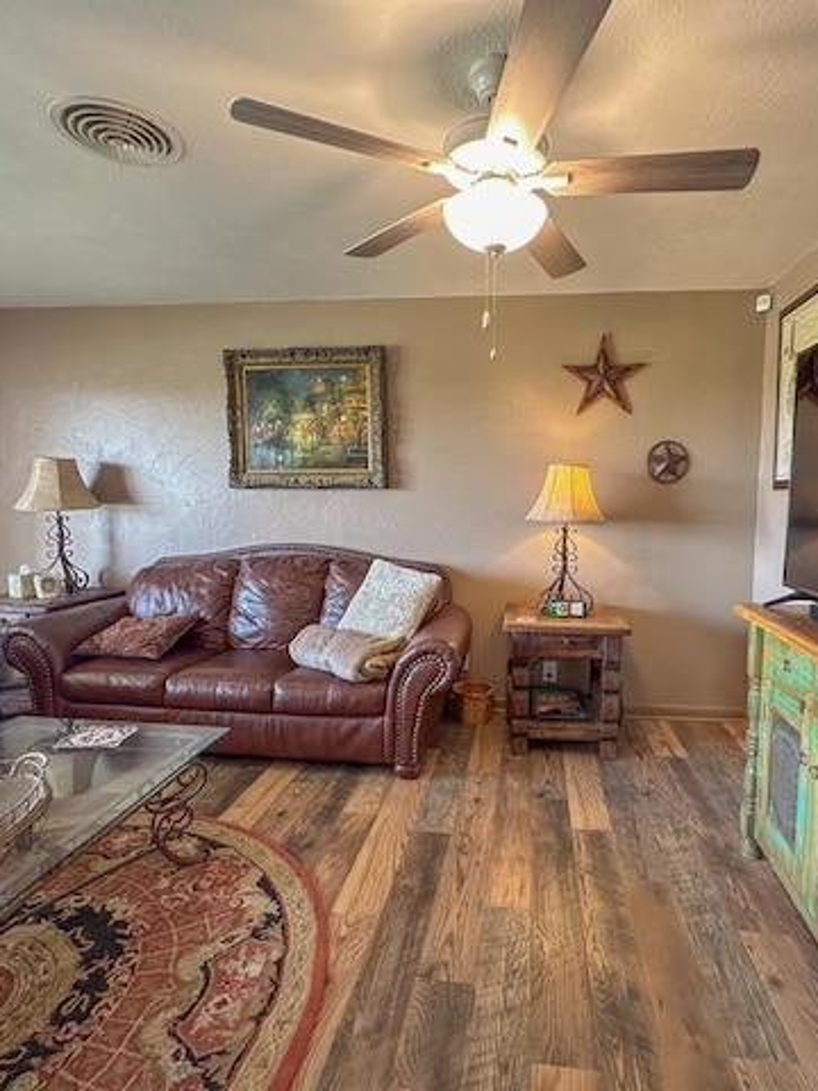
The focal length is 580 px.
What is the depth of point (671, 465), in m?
3.256
